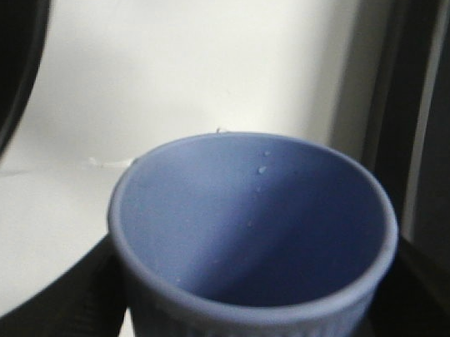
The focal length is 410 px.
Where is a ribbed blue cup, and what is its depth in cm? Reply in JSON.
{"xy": [254, 240], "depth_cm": 15.9}
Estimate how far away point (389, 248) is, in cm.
9.6
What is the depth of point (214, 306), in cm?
8.3
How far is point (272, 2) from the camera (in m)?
0.35
